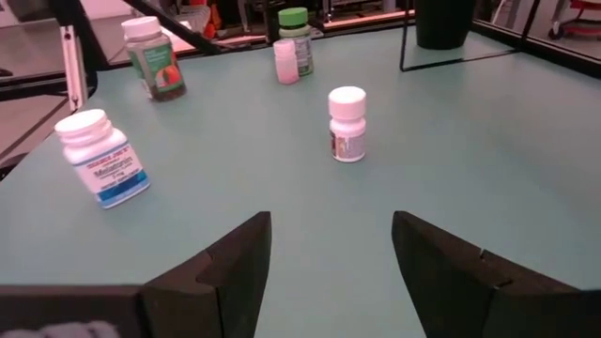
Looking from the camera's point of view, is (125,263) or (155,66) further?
(155,66)

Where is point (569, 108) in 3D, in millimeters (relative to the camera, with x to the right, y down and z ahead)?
(306, -71, 344)

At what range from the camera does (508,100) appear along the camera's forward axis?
14.64 inches

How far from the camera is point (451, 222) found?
0.772 ft

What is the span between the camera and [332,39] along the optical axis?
0.633 m

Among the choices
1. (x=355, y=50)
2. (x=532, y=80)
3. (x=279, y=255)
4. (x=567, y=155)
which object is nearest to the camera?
(x=279, y=255)

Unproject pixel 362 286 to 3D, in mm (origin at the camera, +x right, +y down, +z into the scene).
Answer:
(40, 77, 202)

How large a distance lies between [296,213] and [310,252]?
42mm

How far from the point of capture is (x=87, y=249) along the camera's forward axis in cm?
25.1

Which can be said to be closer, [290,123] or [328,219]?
[328,219]

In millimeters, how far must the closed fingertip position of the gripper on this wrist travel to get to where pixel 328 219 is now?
144

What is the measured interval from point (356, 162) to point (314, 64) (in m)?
0.292

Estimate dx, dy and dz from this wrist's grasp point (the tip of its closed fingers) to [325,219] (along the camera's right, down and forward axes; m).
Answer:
(0.009, 0.022, 0.143)

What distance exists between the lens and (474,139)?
317 millimetres

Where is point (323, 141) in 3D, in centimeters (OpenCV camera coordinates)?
(2.4, -3.3, 34.4)

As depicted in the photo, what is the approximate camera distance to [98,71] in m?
0.604

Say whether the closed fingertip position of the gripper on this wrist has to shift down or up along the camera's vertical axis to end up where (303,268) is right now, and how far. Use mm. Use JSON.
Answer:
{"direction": "down", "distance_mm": 52}

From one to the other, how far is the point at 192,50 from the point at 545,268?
2.123 ft

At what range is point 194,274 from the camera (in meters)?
0.061

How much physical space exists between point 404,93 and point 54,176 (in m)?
0.442

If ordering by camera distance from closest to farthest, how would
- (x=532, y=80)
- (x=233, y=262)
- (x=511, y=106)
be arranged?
(x=233, y=262) → (x=511, y=106) → (x=532, y=80)

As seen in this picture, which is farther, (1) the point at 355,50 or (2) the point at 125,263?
(1) the point at 355,50

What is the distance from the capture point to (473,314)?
0.063 meters

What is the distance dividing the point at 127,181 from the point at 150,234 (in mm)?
67

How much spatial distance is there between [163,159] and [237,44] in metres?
0.386

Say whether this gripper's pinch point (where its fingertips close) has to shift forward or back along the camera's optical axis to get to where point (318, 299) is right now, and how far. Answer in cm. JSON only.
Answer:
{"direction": "forward", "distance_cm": 8.9}

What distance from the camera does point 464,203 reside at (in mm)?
248
